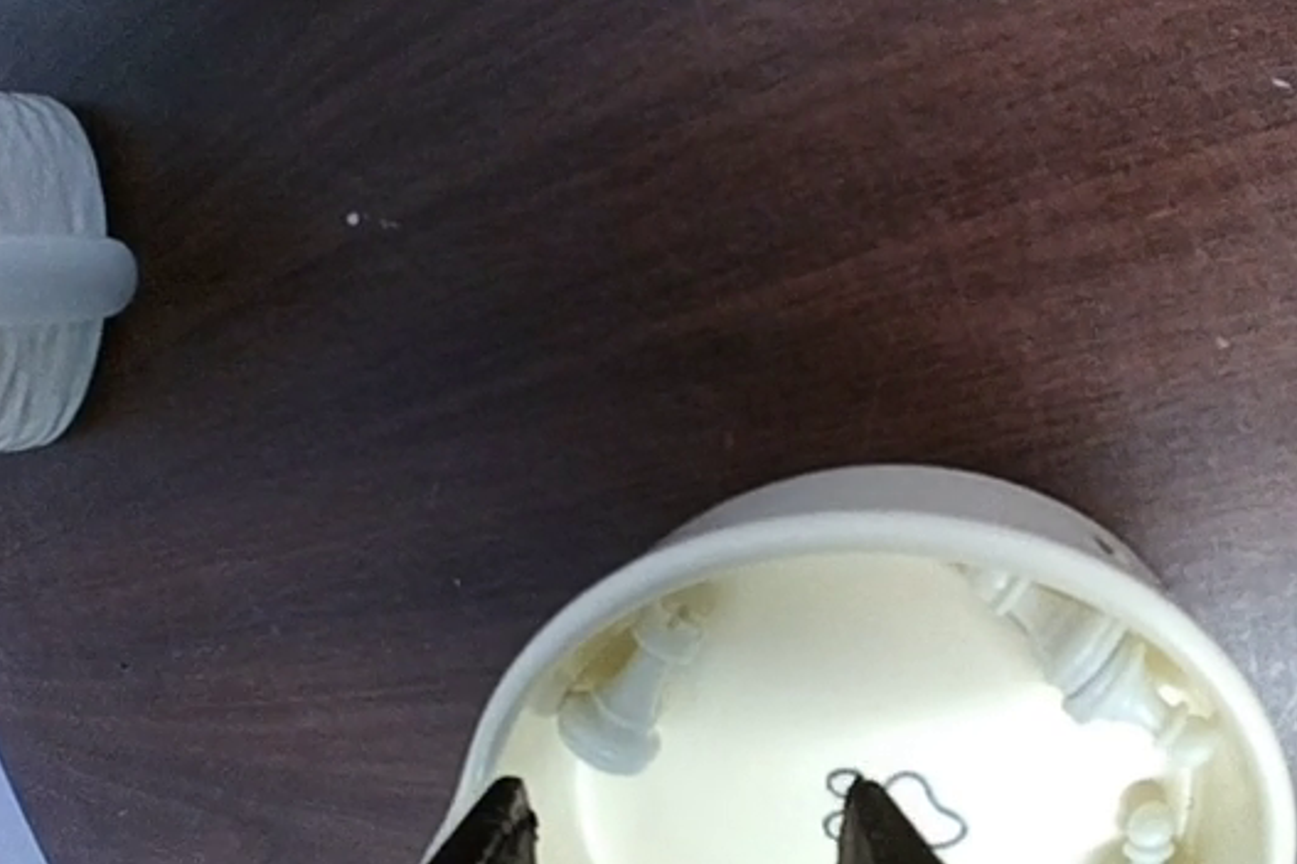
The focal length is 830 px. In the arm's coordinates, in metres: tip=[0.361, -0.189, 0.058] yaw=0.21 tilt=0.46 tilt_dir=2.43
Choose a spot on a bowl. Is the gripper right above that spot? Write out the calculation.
Bowl: pixel (933, 636)
Going straight down, the gripper lands at: (752, 705)
Offset right in the picture ≈ 0.029 m
Offset up in the picture ≈ 0.014 m
Picture right, in the arm's axes = (cos(yaw), sin(yaw)) = (cos(0.21), sin(0.21)) = (0.978, 0.208)
Picture up, in the arm's axes = (-sin(yaw), cos(yaw)) = (-0.208, 0.978)
Move = offset right × picture right + offset up × picture up = 0.029 × (0.978, 0.208) + 0.014 × (-0.208, 0.978) = (0.025, 0.020) m
New position = tip + move = (0.361, -0.189) + (0.025, 0.020) = (0.386, -0.169) m
Length of the move = √(0.025² + 0.020²) = 0.032 m
Lined up (within 0.02 m)? 0.032 ≥ 0.02, so no
